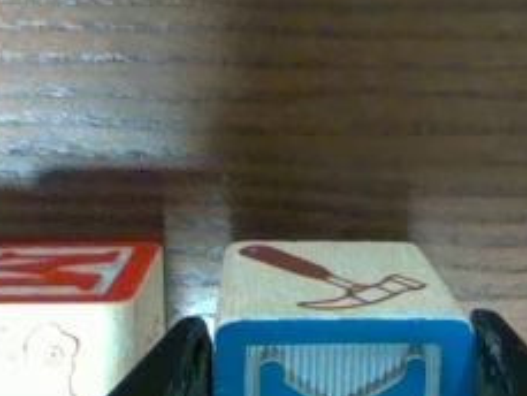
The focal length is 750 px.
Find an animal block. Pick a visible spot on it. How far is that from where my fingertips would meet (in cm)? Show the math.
Where the fingertips would meet: pixel (325, 379), depth ≈ 9.5 cm
Animal block: pixel (346, 371), depth ≈ 8.1 cm
Forward = object depth - fingertip depth = 8.1 - 9.5 = -1.4 cm
Right of the fingertips ≈ 0.2 cm
Down from the fingertips ≈ -0.6 cm
Distance = √(forward² + right² + down²) = √((-1.4)² + 0.2² + (-0.6)²) = 1.5 cm
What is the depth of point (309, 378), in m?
0.081
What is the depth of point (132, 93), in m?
0.125
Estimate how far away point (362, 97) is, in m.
0.127
